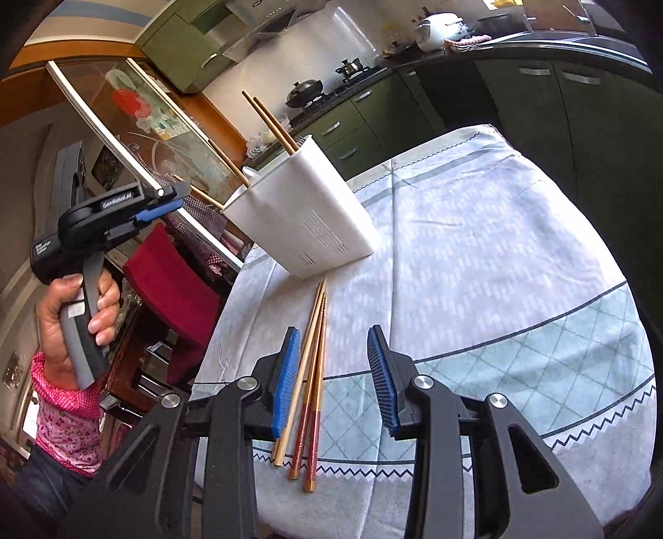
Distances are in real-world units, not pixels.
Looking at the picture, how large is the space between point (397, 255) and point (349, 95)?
63.31 inches

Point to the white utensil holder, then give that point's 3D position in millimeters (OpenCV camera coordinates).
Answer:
(307, 220), at (-26, -62, 291)

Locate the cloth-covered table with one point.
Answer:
(497, 257)

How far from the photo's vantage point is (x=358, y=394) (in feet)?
0.69

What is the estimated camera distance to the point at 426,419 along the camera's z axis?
6.3cm

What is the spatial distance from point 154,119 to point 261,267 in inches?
49.76

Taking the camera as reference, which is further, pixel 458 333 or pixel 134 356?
pixel 134 356

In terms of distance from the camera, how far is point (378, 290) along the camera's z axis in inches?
10.89

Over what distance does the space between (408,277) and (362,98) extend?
1.65m

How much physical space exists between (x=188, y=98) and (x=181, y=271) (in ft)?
4.78

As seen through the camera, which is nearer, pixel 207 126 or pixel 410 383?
pixel 410 383

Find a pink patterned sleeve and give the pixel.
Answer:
(66, 423)

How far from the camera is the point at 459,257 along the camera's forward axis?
0.762ft

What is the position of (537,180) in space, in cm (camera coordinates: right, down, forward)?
(24.4, -11.0, 21.0)

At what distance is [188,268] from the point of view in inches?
49.41

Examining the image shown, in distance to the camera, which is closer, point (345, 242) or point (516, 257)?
point (516, 257)

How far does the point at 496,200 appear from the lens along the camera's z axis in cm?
24.0

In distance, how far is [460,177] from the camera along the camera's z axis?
303 millimetres

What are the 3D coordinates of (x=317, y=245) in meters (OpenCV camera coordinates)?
(-0.015, -0.036, 0.320)

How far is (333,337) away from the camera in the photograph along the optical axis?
274mm
